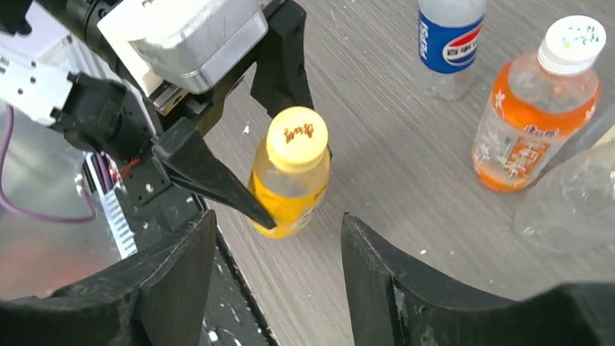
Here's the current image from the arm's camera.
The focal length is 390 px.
Say someone nudges the orange-drink bottle at (545, 89) straight toward the middle of the picture. Would it slide left or right? left
If a line-scan sensor read this frame column by column starting from the left edge, which would it capture first, the yellow cap at (299, 136) or the orange-drink bottle at (545, 89)? the yellow cap
